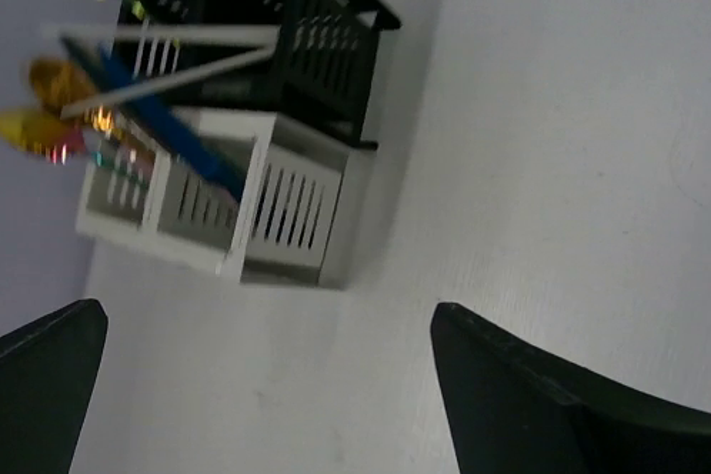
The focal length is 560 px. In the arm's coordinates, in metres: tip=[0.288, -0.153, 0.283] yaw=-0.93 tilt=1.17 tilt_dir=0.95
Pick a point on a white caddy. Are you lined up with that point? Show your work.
White caddy: pixel (263, 207)
Spot straight below the gripper: (516, 341)
Offset right in the picture ≈ -0.115 m
Offset up in the picture ≈ 0.080 m
Picture right, in the arm's axes = (cos(yaw), sin(yaw)) = (cos(-0.93), sin(-0.93)) = (0.598, -0.802)
Picture up, in the arm's axes = (-sin(yaw), cos(yaw)) = (0.802, 0.598)
Move = offset right × picture right + offset up × picture up = -0.115 × (0.598, -0.802) + 0.080 × (0.802, 0.598) = (-0.005, 0.140) m
New position = tip + move = (0.288, -0.153) + (-0.005, 0.140) = (0.283, -0.013) m
Distance to move = √((-0.005)² + 0.140²) = 0.140 m
Lined up (within 0.02 m)? 0.140 ≥ 0.02, so no
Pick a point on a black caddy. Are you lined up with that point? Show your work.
Black caddy: pixel (306, 29)
Spot straight below the gripper: (516, 341)
Offset right in the picture ≈ -0.083 m
Offset up in the picture ≈ 0.192 m
Picture right, in the arm's axes = (cos(yaw), sin(yaw)) = (cos(-0.93), sin(-0.93)) = (0.598, -0.802)
Picture up, in the arm's axes = (-sin(yaw), cos(yaw)) = (0.802, 0.598)
Move = offset right × picture right + offset up × picture up = -0.083 × (0.598, -0.802) + 0.192 × (0.802, 0.598) = (0.104, 0.181) m
New position = tip + move = (0.288, -0.153) + (0.104, 0.181) = (0.392, 0.028) m
Distance to move = √(0.104² + 0.181²) = 0.209 m
Lined up (within 0.02 m)? 0.209 ≥ 0.02, so no
